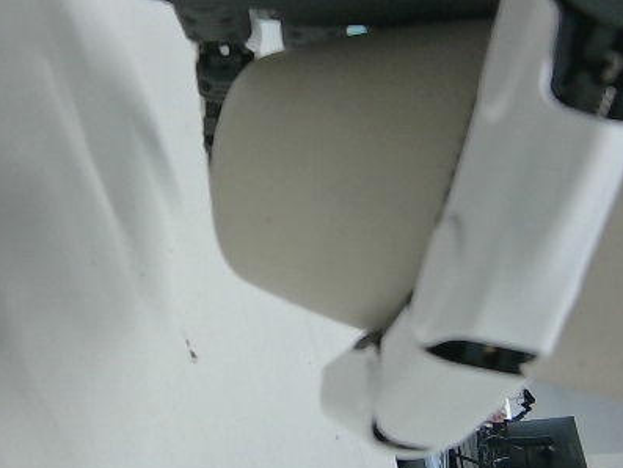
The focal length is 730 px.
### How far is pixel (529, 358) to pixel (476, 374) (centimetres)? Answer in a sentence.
The estimated distance from pixel (476, 374) to pixel (529, 358) is 0.7 cm.

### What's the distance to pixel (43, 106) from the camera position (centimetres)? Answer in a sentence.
The distance between the lens and pixel (43, 106) is 20.5 cm.

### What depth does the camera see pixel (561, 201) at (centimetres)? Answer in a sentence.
The distance between the lens and pixel (561, 201) is 7.9 cm.

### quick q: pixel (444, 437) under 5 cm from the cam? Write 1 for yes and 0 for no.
0

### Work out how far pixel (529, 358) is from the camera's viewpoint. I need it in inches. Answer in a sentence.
The distance between the lens and pixel (529, 358) is 3.5 in.

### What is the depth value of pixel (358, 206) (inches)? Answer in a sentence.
The z-distance from the camera to pixel (358, 206) is 4.2 in.

